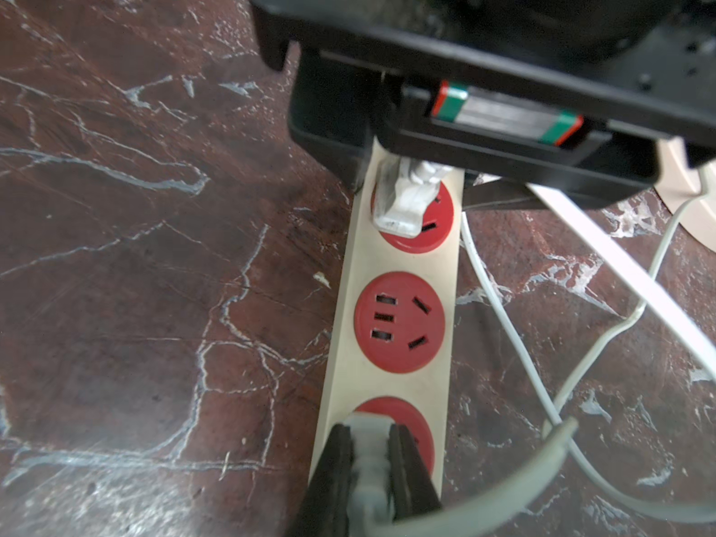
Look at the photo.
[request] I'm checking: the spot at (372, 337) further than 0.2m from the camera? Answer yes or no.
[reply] No.
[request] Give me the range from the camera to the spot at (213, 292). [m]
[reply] 0.133m.
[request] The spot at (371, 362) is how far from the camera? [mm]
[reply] 117mm.
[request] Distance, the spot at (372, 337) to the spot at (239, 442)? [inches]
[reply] 2.7in.
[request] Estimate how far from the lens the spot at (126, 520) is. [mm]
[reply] 112mm.
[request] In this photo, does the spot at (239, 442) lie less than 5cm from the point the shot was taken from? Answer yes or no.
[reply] No.
